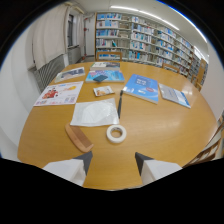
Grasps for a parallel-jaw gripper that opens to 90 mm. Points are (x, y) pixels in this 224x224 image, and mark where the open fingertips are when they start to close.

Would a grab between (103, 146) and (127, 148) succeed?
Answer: No

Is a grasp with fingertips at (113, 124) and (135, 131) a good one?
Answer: No

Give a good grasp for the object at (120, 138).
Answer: [[104, 131], [128, 136]]

